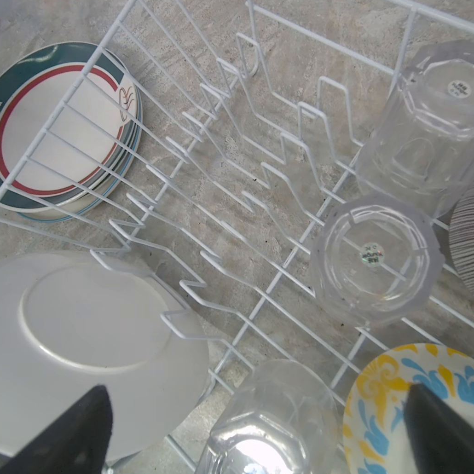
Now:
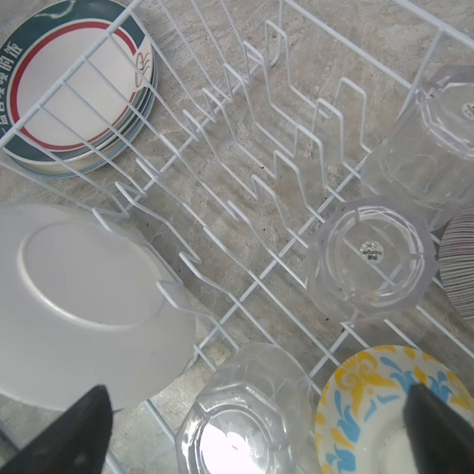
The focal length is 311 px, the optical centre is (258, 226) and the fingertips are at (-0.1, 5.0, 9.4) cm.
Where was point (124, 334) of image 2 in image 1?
[134, 373]
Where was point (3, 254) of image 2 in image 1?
[5, 312]
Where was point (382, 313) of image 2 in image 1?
[392, 317]
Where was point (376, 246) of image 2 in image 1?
[375, 247]
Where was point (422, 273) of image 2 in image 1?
[428, 270]
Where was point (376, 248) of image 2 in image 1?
[376, 249]
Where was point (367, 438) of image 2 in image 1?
[396, 450]
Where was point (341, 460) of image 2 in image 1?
out of view
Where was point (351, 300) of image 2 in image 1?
[357, 308]
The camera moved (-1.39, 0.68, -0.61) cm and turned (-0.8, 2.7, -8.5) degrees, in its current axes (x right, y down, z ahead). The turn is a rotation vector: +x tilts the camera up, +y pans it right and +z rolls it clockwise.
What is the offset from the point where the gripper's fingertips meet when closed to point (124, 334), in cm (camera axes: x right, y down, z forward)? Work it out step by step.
Same point in image 1: (134, 373)
Lens distortion: small
With the camera's turn undone = (134, 373) rotated by (0.8, -2.7, 8.5) degrees = (97, 350)
Parallax in x = 97 - 124 = -27 px
Pixels from centre = 97 - 258 = -161 px
Depth = (focal length * move right - pixels from centre * move ahead) / parallax = (311 * (-1.39) - (-161) * (-0.61)) / (-27) = (-432.29 - 98.21) / (-27) = -530.5 / (-27) = 19.6 cm
Right of the camera ~ -8.4 cm
Down from the camera ~ 6.4 cm
From the fingertips = (right, down, depth) - fingertips = (-8.4, 6.4, 19.6) - (-0.1, 5.0, 9.4) = (-8.3, 1.4, 10.2) cm
Between the fingers? no
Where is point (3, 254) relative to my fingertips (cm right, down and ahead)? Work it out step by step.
Same point in image 1: (5, 312)
Lens distortion: small
With the camera's turn undone = (5, 312) rotated by (0.8, -2.7, 8.5) degrees = (-30, 270)
Parallax in x = -30 - 3 = -33 px
Pixels from centre = -30 - 258 = -288 px
Depth = (focal length * move right - pixels from centre * move ahead) / parallax = (311 * (-1.39) - (-288) * (-0.61)) / (-33) = (-432.29 - 175.68) / (-33) = -607.97 / (-33) = 18.4 cm
Right of the camera ~ -15.1 cm
Down from the camera ~ 1.5 cm
From the fingertips = (right, down, depth) - fingertips = (-15.1, 1.5, 18.4) - (-0.1, 5.0, 9.4) = (-15.0, -3.5, 9.0) cm
Between the fingers? no
